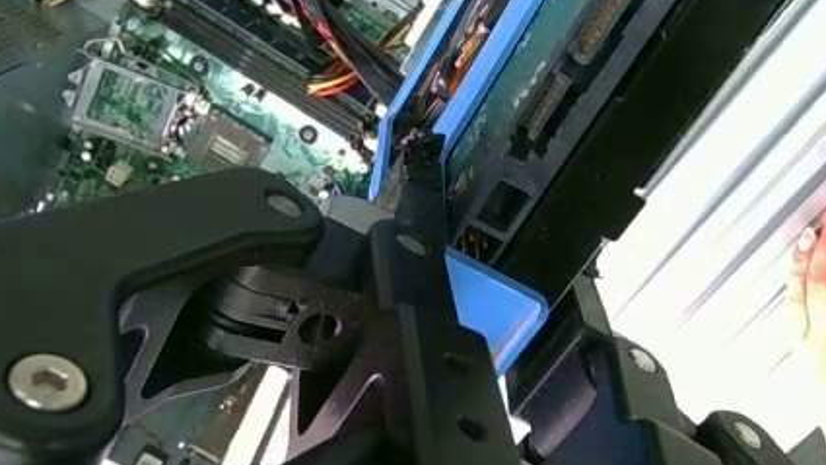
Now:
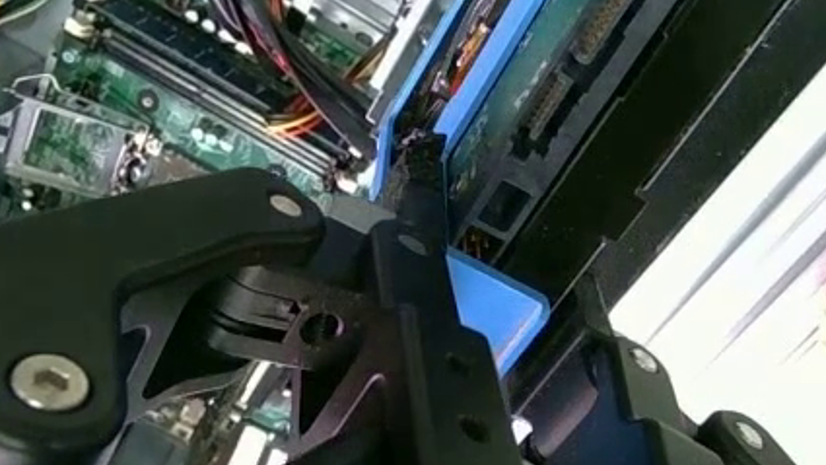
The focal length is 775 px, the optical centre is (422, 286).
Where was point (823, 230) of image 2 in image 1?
[788, 198]
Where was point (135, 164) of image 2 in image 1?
[184, 121]
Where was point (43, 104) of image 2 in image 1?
[108, 64]
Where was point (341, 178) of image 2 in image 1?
[367, 137]
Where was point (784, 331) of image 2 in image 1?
[754, 290]
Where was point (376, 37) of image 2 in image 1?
[401, 15]
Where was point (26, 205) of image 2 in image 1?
[85, 155]
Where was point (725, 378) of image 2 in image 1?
[700, 336]
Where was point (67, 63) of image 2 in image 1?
[130, 29]
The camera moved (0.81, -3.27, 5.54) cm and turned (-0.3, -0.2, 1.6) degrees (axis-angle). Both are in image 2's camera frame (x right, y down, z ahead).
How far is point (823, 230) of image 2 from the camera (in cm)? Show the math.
Same point in image 1: (788, 198)
Lens distortion: small
With the camera's turn undone = (788, 198) rotated by (0.3, 0.2, -1.6) degrees = (789, 183)
Shift in y = 183 - 230 = -47 px
Pixels from centre = 183 - 286 = -103 px
Depth = (focal length × move down - pixels from centre × move ahead) / shift = (775 × (-3.27) - (-103) × 5.54) / (-47) = (-2534.25 - (-570.62)) / (-47) = -1963.63 / (-47) = 41.8 cm
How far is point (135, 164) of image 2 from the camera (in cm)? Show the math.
Same point in image 1: (184, 121)
Lens distortion: small
With the camera's turn undone = (184, 121) rotated by (0.3, 0.2, -1.6) degrees = (182, 124)
Shift in x = 182 - 135 = 47 px
Pixels from centre = 182 - 422 = -240 px
Depth = (focal length × move right - pixels from centre × move ahead) / shift = (775 × 0.81 - (-240) × 5.54) / 47 = (627.75 - (-1329.6)) / 47 = 1957.35 / 47 = 41.6 cm
